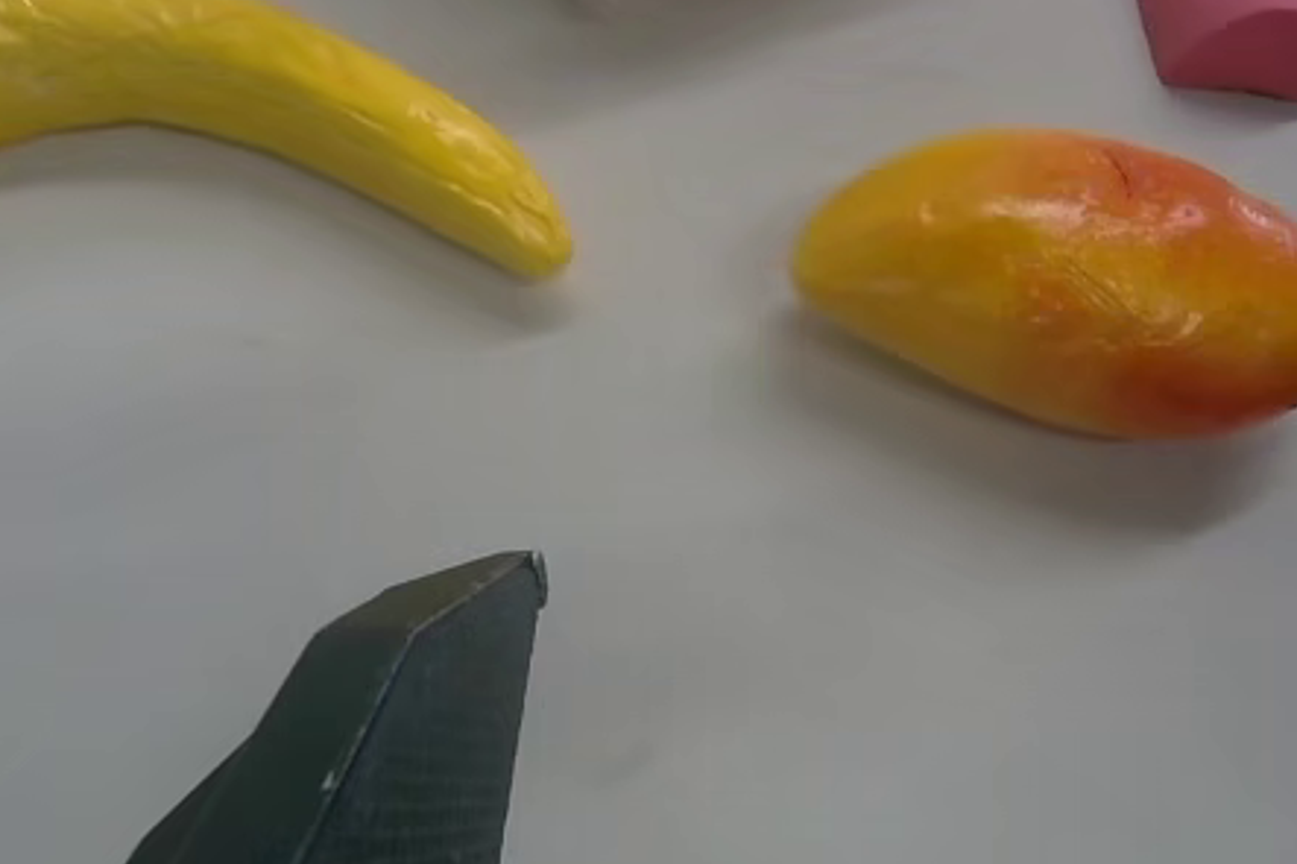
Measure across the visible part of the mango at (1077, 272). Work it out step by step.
True span ≈ 5.7 cm
Endpoints: (1029, 417), (1121, 142)
Span in pixels = √((1121 - 1029)² + (417 - 142)²) = 290 px
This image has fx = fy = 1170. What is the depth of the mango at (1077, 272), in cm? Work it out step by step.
Distance = focal length × true span / span in pixels = 1170 × 5.7 / 290 = 23.0 cm
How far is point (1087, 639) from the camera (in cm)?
22.4
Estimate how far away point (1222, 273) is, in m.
0.215
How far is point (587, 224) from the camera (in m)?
0.249
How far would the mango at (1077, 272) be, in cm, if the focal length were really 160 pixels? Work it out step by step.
Distance = focal length × true span / span in pixels = 160 × 5.7 / 290 = 3.1 cm
